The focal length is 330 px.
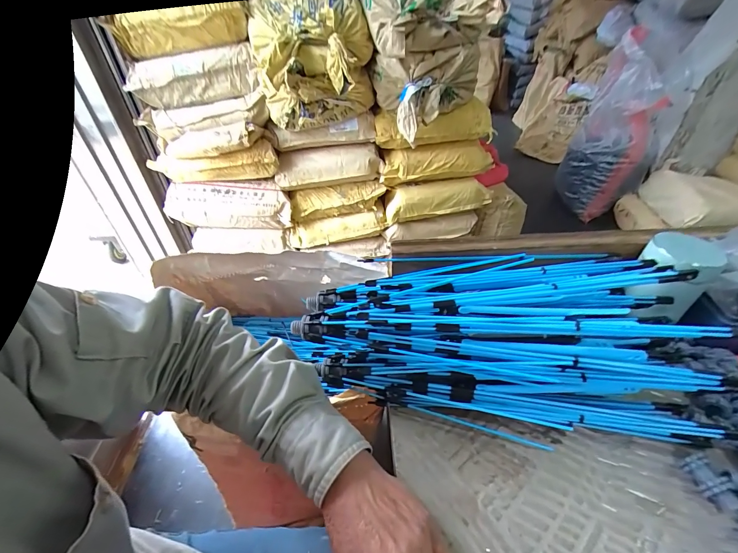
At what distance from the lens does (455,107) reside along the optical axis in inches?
45.27

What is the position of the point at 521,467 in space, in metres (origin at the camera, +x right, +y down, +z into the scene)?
(0.134, 0.168, 0.287)

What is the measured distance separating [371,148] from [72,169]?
1068 mm

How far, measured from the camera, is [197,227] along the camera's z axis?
132.9cm

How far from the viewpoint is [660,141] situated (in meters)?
1.721

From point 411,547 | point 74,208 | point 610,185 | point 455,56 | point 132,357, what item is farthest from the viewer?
point 610,185

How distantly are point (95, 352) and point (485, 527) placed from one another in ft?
1.043

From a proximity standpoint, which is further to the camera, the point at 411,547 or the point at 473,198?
the point at 473,198

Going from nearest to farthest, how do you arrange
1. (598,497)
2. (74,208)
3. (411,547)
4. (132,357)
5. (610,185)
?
(411,547), (132,357), (598,497), (74,208), (610,185)

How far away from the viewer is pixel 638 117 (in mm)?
1696

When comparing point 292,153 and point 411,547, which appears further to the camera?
point 292,153

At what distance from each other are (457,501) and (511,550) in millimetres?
46

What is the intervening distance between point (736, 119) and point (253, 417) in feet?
8.167

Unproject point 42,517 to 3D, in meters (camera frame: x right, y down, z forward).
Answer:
(-0.190, 0.141, 0.191)

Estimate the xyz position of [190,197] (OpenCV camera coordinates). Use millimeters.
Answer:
(-655, -291, 1202)

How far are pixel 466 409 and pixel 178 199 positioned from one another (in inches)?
49.65

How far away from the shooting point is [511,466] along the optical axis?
0.945ft

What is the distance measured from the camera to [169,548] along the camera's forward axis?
0.385 meters

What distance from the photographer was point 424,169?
124.2 centimetres

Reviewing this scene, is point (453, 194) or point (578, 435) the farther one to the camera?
point (453, 194)

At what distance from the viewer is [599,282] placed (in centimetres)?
33.6

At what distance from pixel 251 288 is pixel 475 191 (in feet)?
3.369

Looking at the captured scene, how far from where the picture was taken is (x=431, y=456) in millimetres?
293
